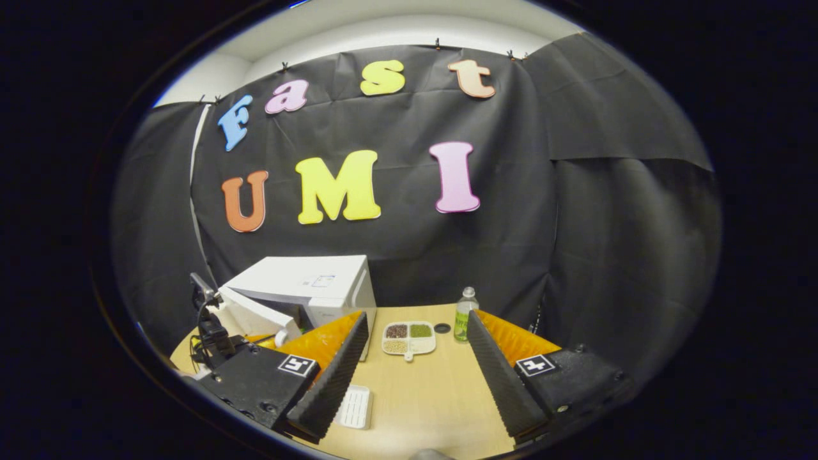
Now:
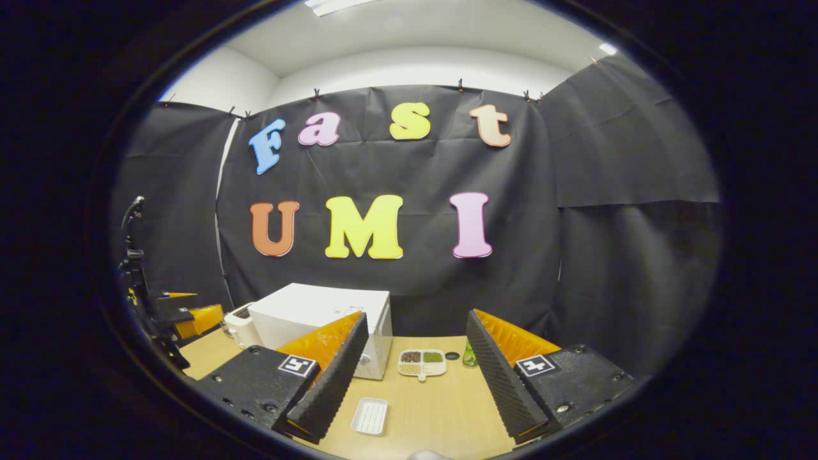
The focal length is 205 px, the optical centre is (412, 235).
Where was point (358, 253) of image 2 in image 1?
[332, 216]
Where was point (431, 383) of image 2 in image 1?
[419, 363]
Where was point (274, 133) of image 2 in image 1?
[242, 109]
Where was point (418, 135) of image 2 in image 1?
[392, 90]
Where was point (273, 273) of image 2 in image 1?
[248, 249]
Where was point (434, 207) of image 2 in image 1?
[413, 159]
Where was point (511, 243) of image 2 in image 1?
[501, 196]
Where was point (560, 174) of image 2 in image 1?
[551, 126]
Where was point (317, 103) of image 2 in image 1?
[285, 75]
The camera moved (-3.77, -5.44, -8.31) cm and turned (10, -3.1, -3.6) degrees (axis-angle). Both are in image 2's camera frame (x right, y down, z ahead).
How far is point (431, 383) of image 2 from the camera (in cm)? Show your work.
Match in image 1: (419, 363)
Lens distortion: too large to triangulate
Depth by eye ≈ 44.0 cm
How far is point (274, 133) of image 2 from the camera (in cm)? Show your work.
Match in image 1: (242, 109)
Lens distortion: too large to triangulate
Depth by eye ≈ 83.4 cm
